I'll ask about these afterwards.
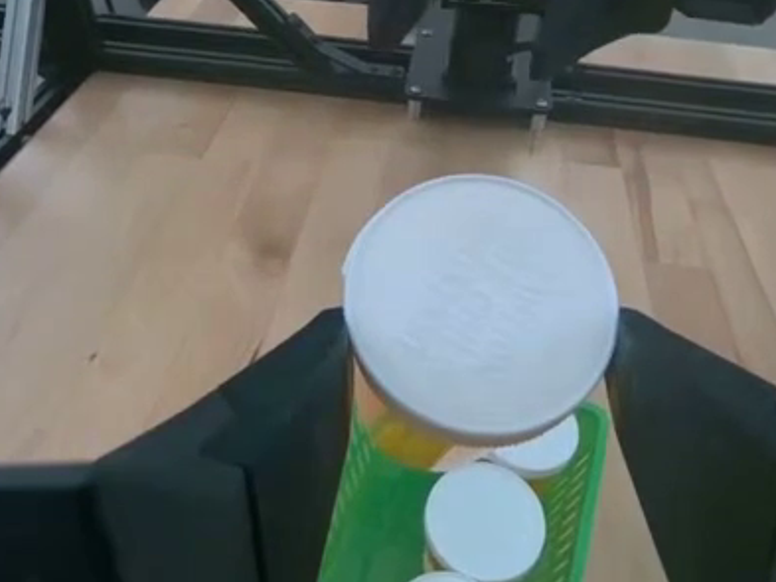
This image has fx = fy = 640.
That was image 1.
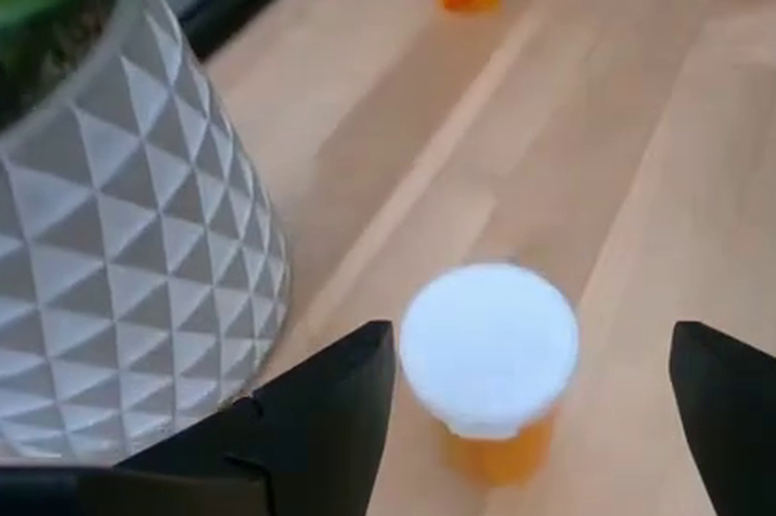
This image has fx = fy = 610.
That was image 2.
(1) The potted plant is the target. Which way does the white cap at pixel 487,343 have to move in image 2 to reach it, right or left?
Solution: Left
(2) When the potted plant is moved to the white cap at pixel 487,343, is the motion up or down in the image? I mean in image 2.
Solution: Down
